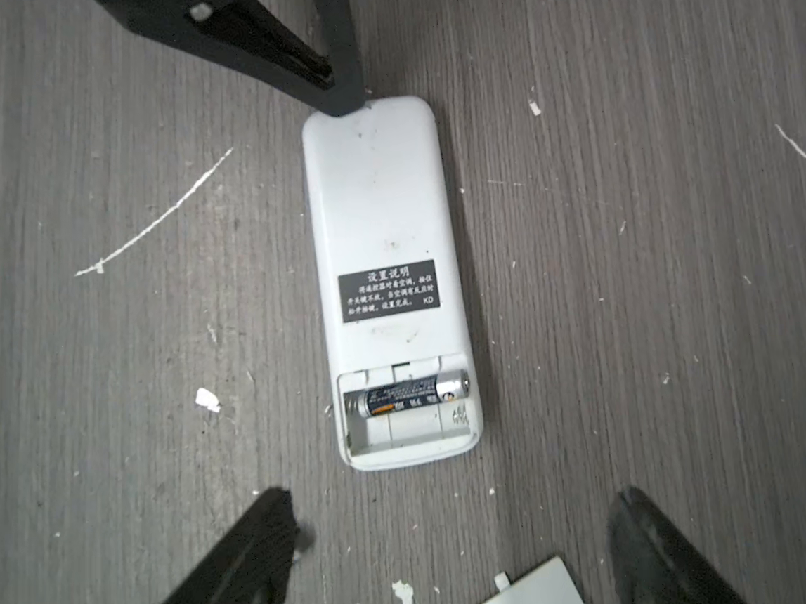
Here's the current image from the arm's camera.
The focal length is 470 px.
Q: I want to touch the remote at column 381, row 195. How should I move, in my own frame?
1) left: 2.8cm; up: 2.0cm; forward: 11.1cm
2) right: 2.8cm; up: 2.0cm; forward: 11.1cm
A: 1
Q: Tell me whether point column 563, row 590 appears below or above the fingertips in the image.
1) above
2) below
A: 2
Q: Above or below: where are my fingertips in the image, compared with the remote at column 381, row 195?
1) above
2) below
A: 2
